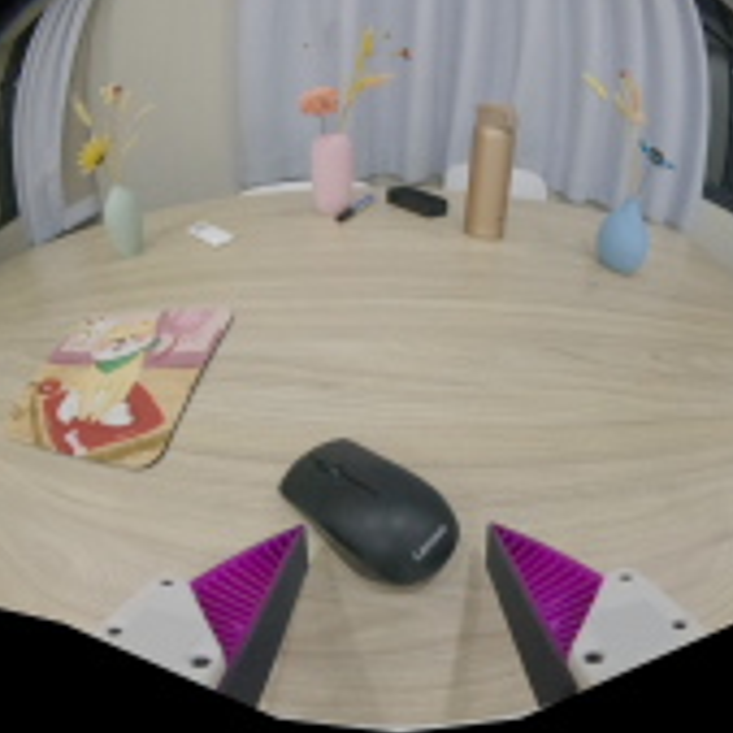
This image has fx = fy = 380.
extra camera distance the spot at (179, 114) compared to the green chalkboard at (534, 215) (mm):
Not in the image.
greater camera distance (the spot at (158, 548), the spot at (132, 609)):
spot at (158, 548)
